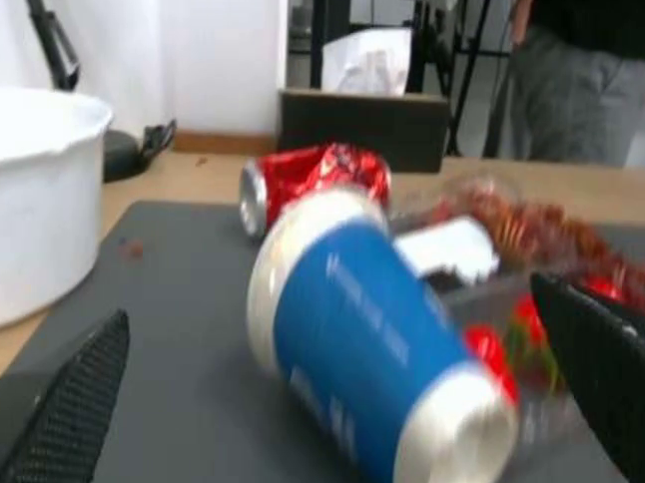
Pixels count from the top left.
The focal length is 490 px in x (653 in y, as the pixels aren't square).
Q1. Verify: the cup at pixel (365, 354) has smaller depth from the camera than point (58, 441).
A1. No.

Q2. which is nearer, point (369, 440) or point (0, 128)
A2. Should be point (369, 440).

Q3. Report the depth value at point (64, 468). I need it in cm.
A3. 8.2 centimeters or so.

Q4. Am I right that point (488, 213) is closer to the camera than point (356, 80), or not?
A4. Yes.

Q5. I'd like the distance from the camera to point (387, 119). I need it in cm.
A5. Around 66.5 centimeters.

